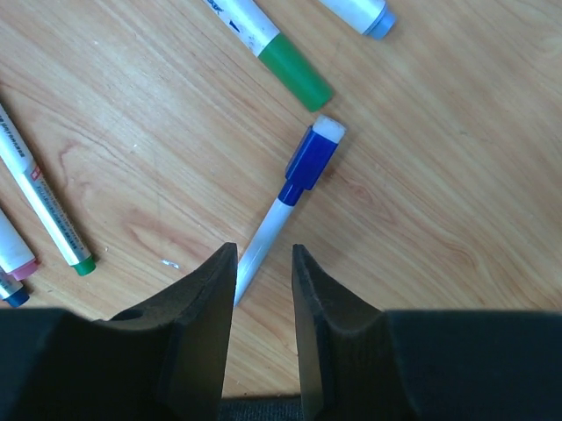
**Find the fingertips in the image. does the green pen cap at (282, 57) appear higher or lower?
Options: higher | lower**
higher

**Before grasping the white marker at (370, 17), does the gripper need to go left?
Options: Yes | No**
No

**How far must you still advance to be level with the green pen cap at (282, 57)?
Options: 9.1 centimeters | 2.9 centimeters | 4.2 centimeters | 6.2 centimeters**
4.2 centimeters

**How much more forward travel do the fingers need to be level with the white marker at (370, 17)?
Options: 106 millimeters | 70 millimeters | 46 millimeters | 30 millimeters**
46 millimeters

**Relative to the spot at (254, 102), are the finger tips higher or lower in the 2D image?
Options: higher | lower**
lower

